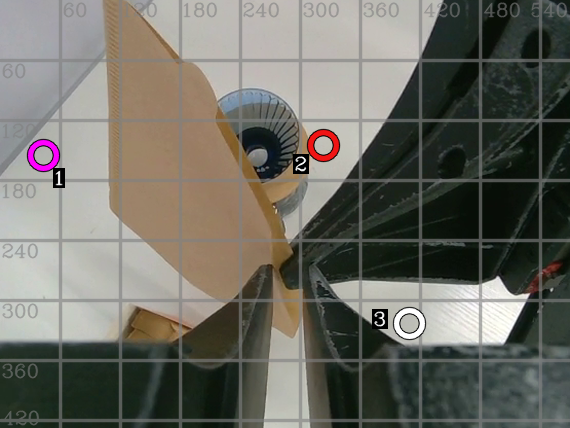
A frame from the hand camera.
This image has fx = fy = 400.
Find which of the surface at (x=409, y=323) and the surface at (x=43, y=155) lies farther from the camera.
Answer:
The surface at (x=43, y=155).
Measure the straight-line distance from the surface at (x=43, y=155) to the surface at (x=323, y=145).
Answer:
Around 413 millimetres.
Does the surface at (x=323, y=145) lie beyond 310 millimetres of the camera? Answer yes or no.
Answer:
Yes.
